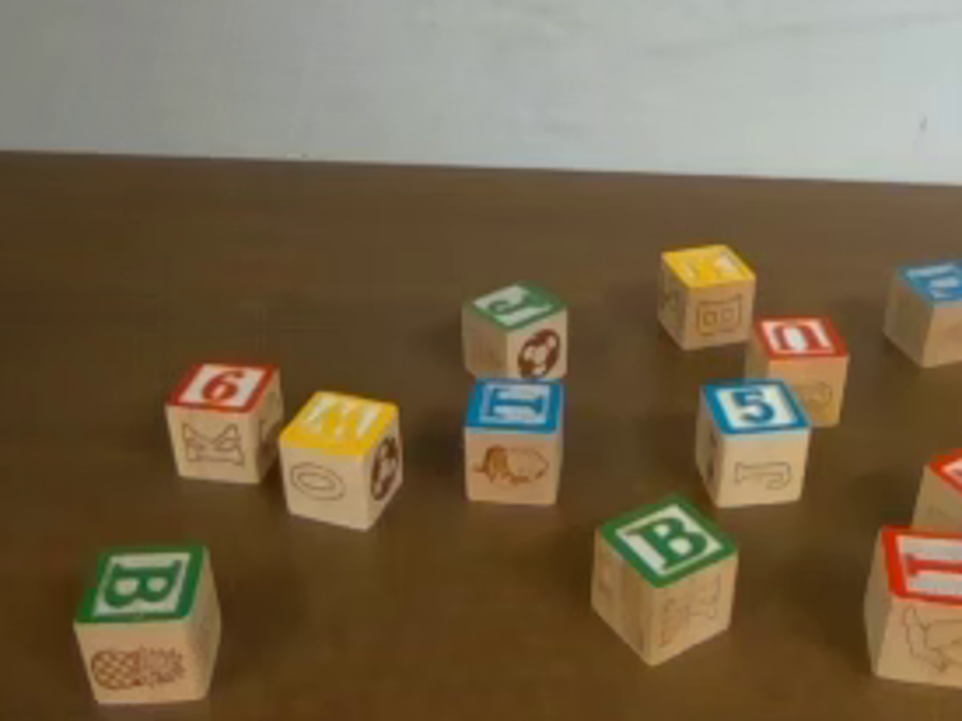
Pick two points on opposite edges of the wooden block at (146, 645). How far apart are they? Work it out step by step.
Actual size ≈ 4.0 cm
Opposite edges: (146, 551), (146, 701)
Size in pixels = 701 - 551 = 150 px
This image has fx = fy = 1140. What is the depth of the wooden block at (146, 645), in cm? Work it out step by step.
Distance from the camera = focal length · actual size / size in pixels = 1140 · 4.0 / 150 = 30.4 cm
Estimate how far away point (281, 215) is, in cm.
58.3
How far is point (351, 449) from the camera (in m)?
0.360
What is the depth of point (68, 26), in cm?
61.0
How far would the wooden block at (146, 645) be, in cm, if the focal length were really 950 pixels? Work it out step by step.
Distance from the camera = focal length · actual size / size in pixels = 950 · 4.0 / 150 = 25.3 cm
